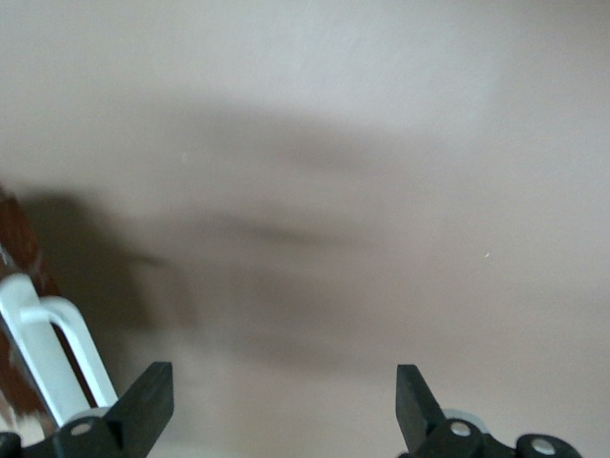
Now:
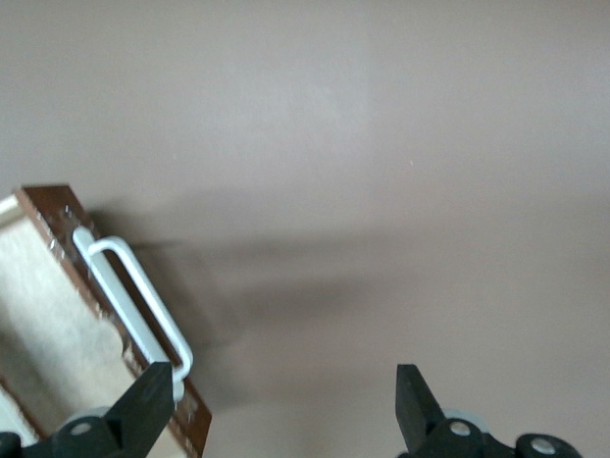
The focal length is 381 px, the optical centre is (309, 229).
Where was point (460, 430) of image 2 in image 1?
on the gripper
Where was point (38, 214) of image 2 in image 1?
out of view
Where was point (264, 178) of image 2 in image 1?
[294, 221]
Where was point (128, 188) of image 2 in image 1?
[113, 181]
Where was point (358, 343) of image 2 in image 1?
[345, 422]
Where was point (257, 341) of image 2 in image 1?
[231, 390]
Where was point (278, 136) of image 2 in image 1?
[330, 174]
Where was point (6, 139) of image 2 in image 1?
out of view
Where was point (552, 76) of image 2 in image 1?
out of view
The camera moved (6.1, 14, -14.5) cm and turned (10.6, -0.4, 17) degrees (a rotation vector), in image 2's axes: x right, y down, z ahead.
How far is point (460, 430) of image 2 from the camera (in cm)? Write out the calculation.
Match in image 1: it moves with the camera, so can't triangulate
Estimated depth ≈ 10.2 cm
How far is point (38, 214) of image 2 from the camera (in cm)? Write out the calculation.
Match in image 1: out of view, so can't triangulate
Estimated depth ≈ 35.1 cm
